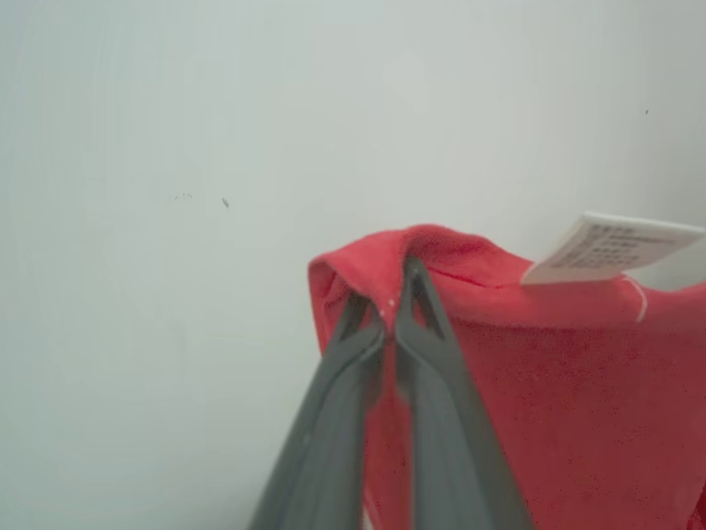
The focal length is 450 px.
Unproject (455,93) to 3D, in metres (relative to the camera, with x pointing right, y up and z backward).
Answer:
(0.118, 0.198, -0.503)

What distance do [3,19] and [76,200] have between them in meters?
0.153

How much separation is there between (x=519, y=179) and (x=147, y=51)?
431 mm

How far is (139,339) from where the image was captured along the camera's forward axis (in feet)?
1.449

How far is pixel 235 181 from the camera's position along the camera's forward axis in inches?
17.48

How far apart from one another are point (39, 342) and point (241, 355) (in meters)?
0.179

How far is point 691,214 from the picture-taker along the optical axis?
0.675m

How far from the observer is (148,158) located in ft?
1.367

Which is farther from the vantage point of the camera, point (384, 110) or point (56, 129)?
point (384, 110)

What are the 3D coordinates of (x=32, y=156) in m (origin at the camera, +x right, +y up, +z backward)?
(-0.271, 0.092, -0.388)

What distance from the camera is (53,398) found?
426 mm

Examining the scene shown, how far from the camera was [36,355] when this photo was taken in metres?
0.415

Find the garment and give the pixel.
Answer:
(578,398)

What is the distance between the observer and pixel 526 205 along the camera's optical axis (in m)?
0.564

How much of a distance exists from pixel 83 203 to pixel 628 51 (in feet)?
2.241

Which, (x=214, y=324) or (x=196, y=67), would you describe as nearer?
(x=196, y=67)

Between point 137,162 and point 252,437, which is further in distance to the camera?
point 252,437

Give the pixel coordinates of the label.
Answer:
(610,247)

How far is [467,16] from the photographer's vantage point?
491 millimetres
